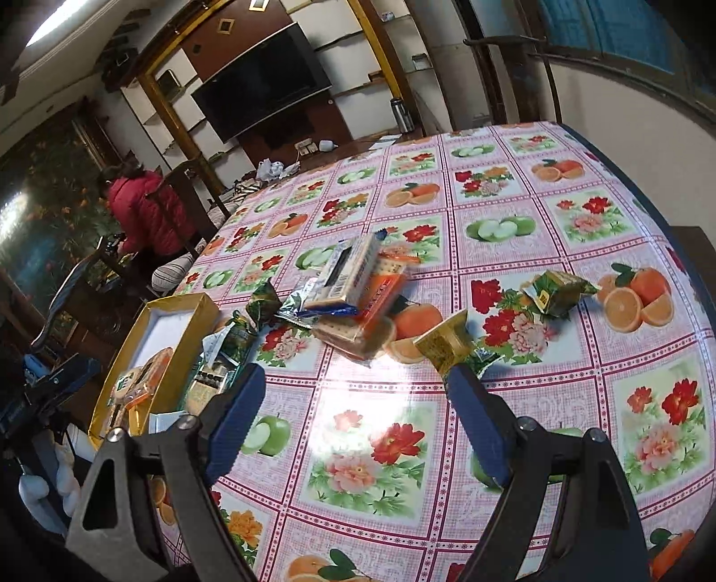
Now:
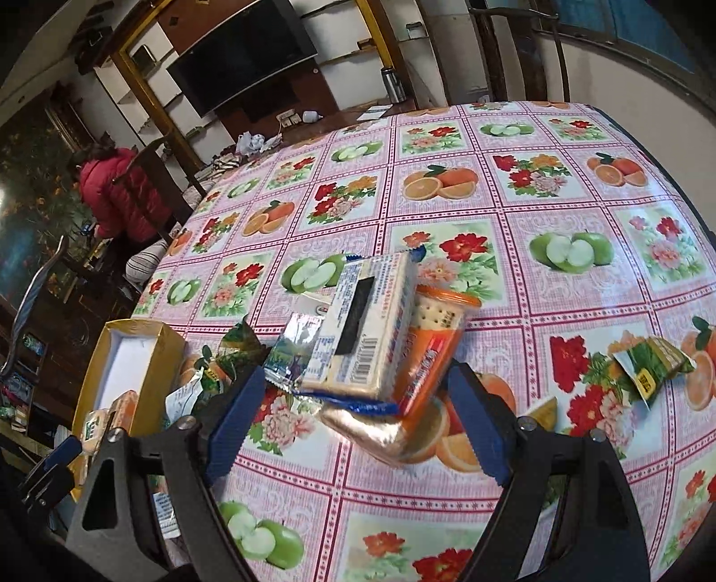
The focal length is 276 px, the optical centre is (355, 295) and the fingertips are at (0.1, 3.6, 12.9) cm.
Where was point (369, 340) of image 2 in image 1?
[343, 276]
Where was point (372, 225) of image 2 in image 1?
[360, 225]
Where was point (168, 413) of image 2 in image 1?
[204, 347]
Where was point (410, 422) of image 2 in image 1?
[367, 326]
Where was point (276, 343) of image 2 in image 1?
[289, 296]
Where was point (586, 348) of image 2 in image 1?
[500, 287]
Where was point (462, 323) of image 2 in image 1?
[406, 272]
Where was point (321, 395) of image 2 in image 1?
[313, 310]
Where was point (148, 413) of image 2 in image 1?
[185, 356]
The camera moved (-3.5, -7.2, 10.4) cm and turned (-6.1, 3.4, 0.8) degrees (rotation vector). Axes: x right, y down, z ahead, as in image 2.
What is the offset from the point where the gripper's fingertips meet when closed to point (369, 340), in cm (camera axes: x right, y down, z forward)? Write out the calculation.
Same point in image 1: (343, 276)
Lens distortion: small
With the camera's turn undone = (343, 276) rotated by (6.1, -3.4, -0.8) degrees = (326, 246)
Disparity in y = 246 − 340 = -94 px
Pixels from centre = 246 − 295 = -49 px
Depth = (focal length × move down − pixels from centre × move ahead) ÷ disparity = (276 × (-7.2) − (-49) × 10.4) ÷ (-94) = (-1987.2 − (-509.6)) ÷ (-94) = -1477.6 ÷ (-94) = 15.7 cm
Right of the camera = (x − centre x) × depth ÷ focal length = (369 − 355) × 15.7 ÷ 276 = 0.8 cm
Down from the camera = (y − centre y) × depth ÷ focal length = (340 − 295) × 15.7 ÷ 276 = 2.6 cm
From the fingertips = (right, down, depth) − fingertips = (0.8, 2.6, 15.7) − (0.1, 3.6, 12.9) = (0.7, -1.0, 2.8) cm
Between the fingers? no
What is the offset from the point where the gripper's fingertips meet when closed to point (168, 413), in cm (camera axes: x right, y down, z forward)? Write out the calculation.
Same point in image 1: (204, 347)
Lens distortion: too large to triangulate
Depth ≈ 18.8 cm
Right of the camera ≈ -16.7 cm
Down from the camera ≈ 10.5 cm
From the fingertips = (right, down, depth) − fingertips = (-16.7, 10.5, 18.8) − (0.1, 3.6, 12.9) = (-16.8, 6.9, 5.9) cm
Between the fingers? no
